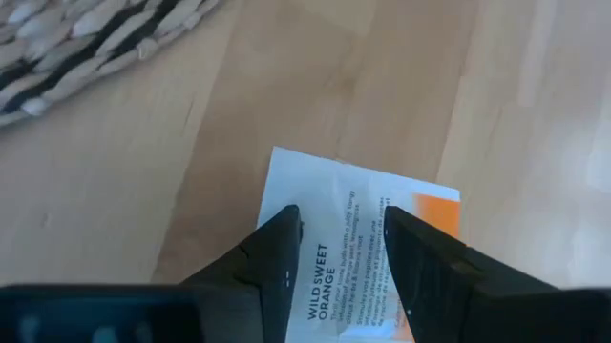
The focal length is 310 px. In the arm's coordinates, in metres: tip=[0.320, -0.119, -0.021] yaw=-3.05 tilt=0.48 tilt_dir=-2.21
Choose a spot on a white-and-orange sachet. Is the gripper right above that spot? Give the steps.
White-and-orange sachet: at (358, 233)
Spot straight below the gripper: (335, 224)
Offset right in the image ≈ 0.008 m
Offset up in the image ≈ -0.004 m
Image right, in the arm's axes = (cos(yaw), sin(yaw)) = (cos(-3.05), sin(-3.05)) = (-0.996, -0.091)
Image up, in the arm's axes = (-sin(yaw), cos(yaw)) = (0.091, -0.996)
Move = offset right × image right + offset up × image up = 0.008 × (-0.996, -0.091) + (-0.004) × (0.091, -0.996) = (-0.008, 0.003) m
Target = tip + move = (0.320, -0.119) + (-0.008, 0.003) = (0.312, -0.116) m
Length of the move = √((-0.008)² + 0.003²) = 0.009 m
Lined up (within 0.02 m)? 0.009 < 0.02, so yes
